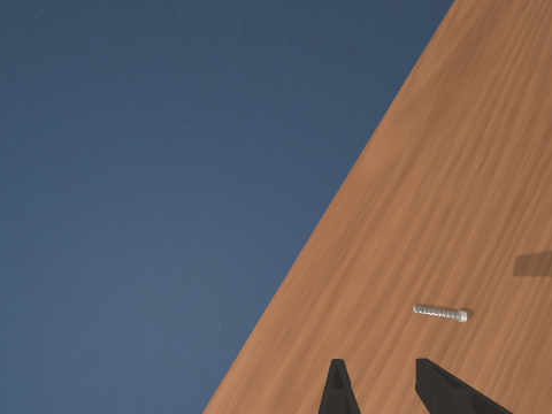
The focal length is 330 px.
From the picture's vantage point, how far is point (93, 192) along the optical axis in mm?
1092

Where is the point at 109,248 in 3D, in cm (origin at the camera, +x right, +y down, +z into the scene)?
(-51.0, 13.0, 104.6)

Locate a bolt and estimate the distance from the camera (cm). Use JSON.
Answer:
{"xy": [450, 314], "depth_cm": 22.5}

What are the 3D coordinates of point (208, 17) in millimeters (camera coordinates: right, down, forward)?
(-242, -685, 1214)

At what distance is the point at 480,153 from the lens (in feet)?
0.837

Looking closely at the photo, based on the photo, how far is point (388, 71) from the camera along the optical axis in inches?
43.83

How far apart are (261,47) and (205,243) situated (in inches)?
27.85

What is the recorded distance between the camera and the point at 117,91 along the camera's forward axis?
46.11 inches

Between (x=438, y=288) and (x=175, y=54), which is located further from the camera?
(x=175, y=54)

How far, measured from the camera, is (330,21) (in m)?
1.175

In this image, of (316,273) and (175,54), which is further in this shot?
(175,54)

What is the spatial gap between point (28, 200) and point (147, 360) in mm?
643

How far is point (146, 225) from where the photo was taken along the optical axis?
1.054 metres

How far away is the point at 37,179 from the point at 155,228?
1.430 ft

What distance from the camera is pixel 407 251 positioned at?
0.242 m

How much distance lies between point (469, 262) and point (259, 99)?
0.996 meters

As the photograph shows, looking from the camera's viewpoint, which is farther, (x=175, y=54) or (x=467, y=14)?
(x=175, y=54)

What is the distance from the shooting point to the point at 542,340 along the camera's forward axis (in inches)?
8.73
